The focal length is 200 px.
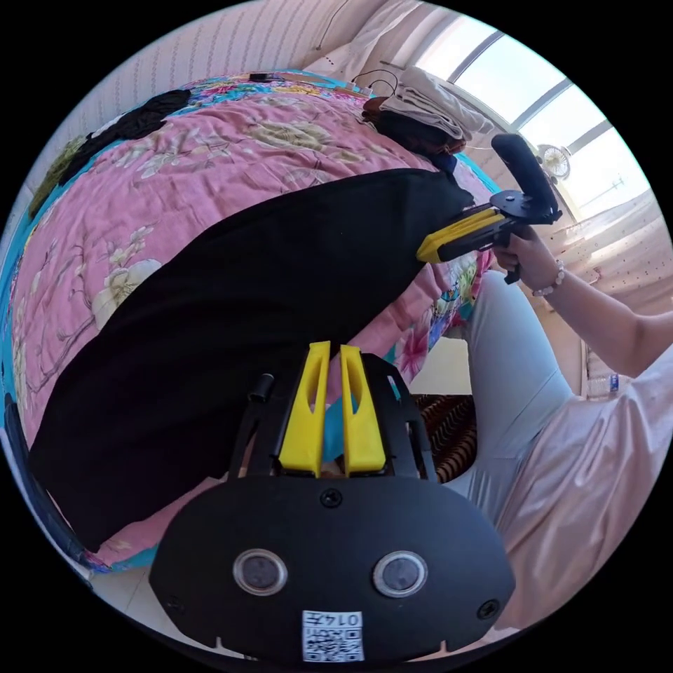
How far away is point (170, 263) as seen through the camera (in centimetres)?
16.4

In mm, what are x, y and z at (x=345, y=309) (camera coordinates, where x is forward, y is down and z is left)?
(237, -42, -7)

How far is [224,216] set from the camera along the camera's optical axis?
0.706 ft

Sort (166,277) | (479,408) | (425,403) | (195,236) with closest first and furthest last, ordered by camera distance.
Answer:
1. (166,277)
2. (195,236)
3. (479,408)
4. (425,403)

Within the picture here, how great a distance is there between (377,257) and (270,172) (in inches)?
9.88

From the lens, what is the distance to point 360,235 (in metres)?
0.250

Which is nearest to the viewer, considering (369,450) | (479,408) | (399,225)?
(369,450)

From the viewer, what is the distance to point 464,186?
1.574ft

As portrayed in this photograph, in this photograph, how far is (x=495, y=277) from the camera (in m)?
0.435

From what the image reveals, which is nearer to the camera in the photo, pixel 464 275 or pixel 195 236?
pixel 195 236

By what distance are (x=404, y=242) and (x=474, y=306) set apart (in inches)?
12.55

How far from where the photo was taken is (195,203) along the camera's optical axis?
202 millimetres

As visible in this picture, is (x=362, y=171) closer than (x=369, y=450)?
No

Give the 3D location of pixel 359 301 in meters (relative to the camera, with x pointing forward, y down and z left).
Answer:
(0.245, -0.054, -0.026)

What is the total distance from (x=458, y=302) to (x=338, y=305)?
33.4 centimetres

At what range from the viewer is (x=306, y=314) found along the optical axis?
0.221m

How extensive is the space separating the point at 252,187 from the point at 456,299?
44.0 centimetres

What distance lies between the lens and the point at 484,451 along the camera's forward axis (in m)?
0.280

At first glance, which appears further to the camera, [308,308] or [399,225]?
[399,225]

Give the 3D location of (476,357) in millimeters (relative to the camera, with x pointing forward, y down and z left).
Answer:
(409, 32, -329)

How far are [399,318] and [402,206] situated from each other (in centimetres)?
21.0

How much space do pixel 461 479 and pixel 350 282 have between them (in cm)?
38.7

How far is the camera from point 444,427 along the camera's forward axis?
17.38 inches
